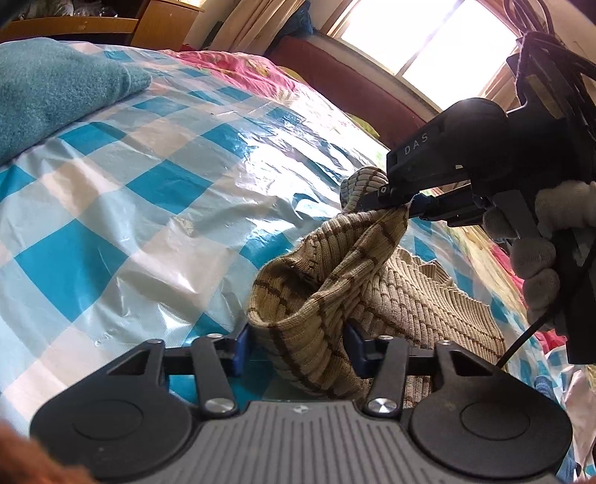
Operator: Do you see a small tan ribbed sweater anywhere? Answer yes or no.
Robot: Yes
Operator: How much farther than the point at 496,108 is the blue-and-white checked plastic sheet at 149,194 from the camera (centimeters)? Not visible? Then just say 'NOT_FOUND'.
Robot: 9.1 centimeters
